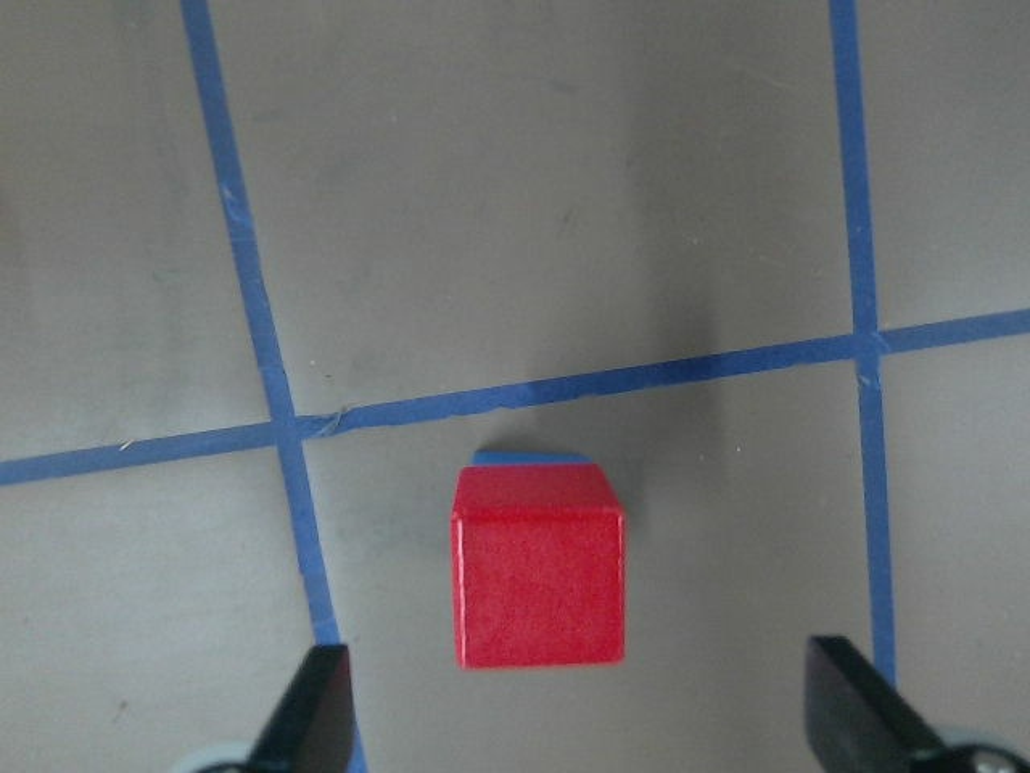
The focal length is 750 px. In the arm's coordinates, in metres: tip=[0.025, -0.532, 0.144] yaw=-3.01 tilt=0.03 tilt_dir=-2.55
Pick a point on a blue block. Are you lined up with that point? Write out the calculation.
Blue block: at (531, 459)
Going straight down, the gripper lands at: (556, 575)
Gap right in the image ~ -0.003 m
Gap up in the image ~ 0.015 m
Image right, in the arm's axes = (cos(yaw), sin(yaw)) = (cos(-3.01), sin(-3.01)) = (-0.991, -0.131)
Image up, in the arm's axes = (-sin(yaw), cos(yaw)) = (0.131, -0.991)
Move = gap right * image right + gap up * image up = -0.003 * (-0.991, -0.131) + 0.015 * (0.131, -0.991) = (0.005, -0.014) m
New position = tip + move = (0.025, -0.532) + (0.005, -0.014) = (0.030, -0.546) m
Distance to move = sqrt(0.005**2 + (-0.014)**2) = 0.015 m
Lined up (within 0.02 m)? 0.015 < 0.02, so yes
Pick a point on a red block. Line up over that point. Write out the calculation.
Red block: at (538, 562)
Going straight down, the gripper lands at: (556, 575)
Gap right in the image ~ -0.006 m
Gap up in the image ~ 0.004 m
Image right, in the arm's axes = (cos(yaw), sin(yaw)) = (cos(-3.01), sin(-3.01)) = (-0.991, -0.131)
Image up, in the arm's axes = (-sin(yaw), cos(yaw)) = (0.131, -0.991)
Move = gap right * image right + gap up * image up = -0.006 * (-0.991, -0.131) + 0.004 * (0.131, -0.991) = (0.006, -0.003) m
New position = tip + move = (0.025, -0.532) + (0.006, -0.003) = (0.031, -0.535) m
Distance to move = sqrt(0.006**2 + (-0.003)**2) = 0.007 m
Lined up before the move (within 0.02 m)? 0.007 < 0.02, so yes
